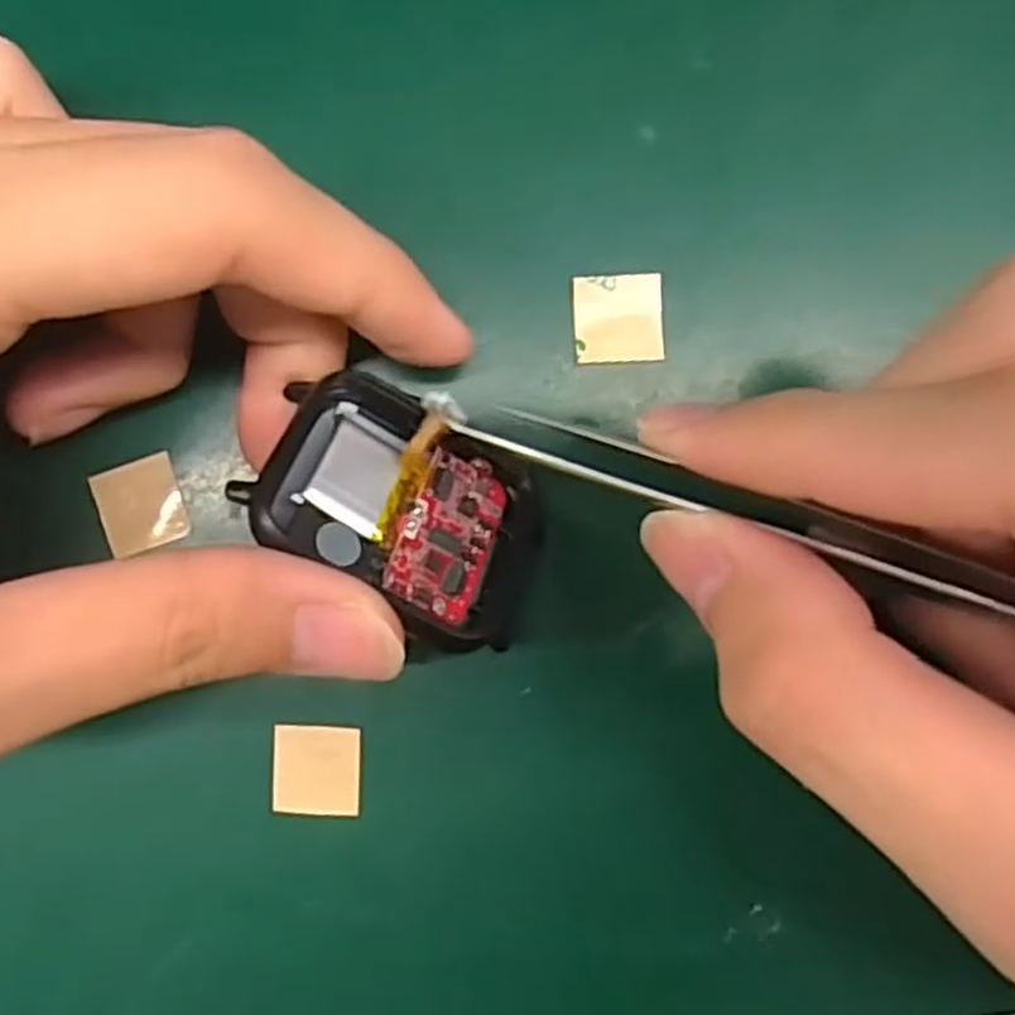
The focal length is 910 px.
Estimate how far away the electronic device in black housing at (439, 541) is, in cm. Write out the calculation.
Endpoints: (234, 481), (504, 648)
Physical size ≈ 5.1 cm
Size in pixels = sqrt((504 - 234)^2 + (648 - 481)^2) = 317 px
Distance from the camera = focal length * physical size / size in pixels = 910 * 5.1 / 317 = 14.6 cm
